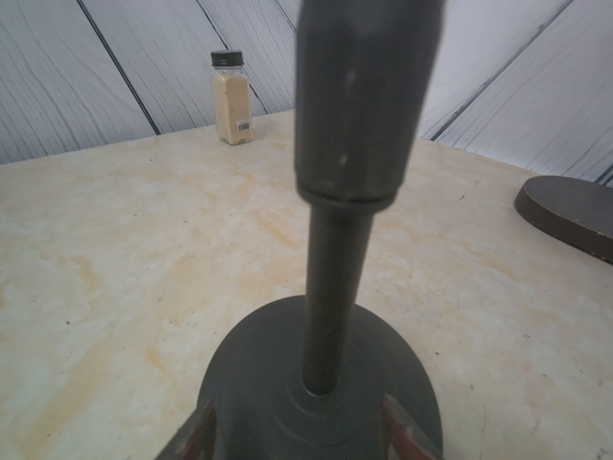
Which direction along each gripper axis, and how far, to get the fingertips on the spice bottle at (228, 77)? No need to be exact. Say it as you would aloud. ninety-five millimetres left; one hundred twenty-three millimetres up; three hundred forty-one millimetres forward
